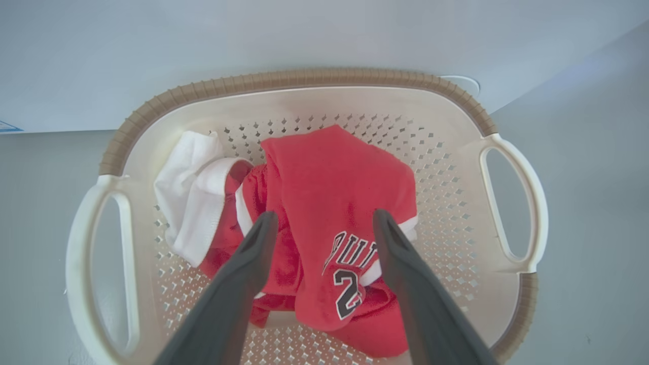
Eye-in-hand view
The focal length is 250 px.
Q1. Distance of the spot at pixel x=68, y=54 from the lens (inches)?
A1. 6.4

Q2. Is the spot at pixel x=49, y=268 further away from the camera than the spot at pixel x=334, y=59? Write 1 for yes and 0 for no.
A2. 1

Q3. how far away is the spot at pixel x=417, y=70 from the spot at pixel x=68, y=19
Give it in inches.
A3. 10.3

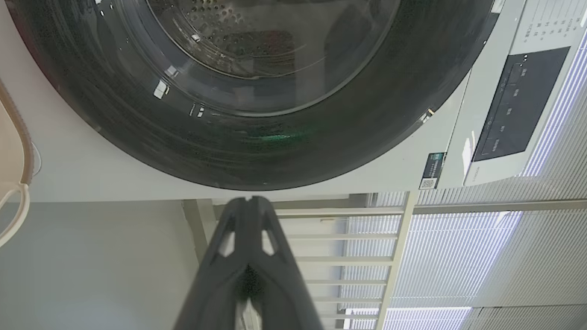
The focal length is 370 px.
Q4. Distance of the spot at pixel x=84, y=283 from the lens (inches)?
A4. 32.4

Q5. Is the spot at pixel x=430, y=145 further away from the camera than the spot at pixel x=142, y=241? Write 1 for yes and 0 for no.
A5. 0

Q6. how far away is the spot at pixel x=351, y=229 from the spot at pixel x=526, y=302
Give it in inches.
A6. 57.9

